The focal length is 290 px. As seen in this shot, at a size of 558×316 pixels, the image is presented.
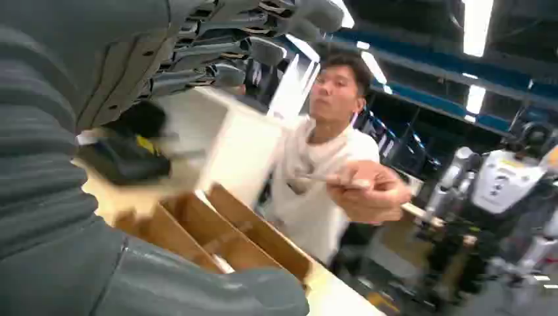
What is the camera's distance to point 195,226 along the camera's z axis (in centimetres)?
38.9

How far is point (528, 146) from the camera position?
5.666 ft

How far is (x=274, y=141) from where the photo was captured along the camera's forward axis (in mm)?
689

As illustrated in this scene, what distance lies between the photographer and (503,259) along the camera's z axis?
1.702 metres

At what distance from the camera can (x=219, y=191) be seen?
412 mm

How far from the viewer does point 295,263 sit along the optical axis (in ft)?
1.077

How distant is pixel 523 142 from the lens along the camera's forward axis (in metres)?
1.747

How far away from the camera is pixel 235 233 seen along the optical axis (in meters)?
0.348
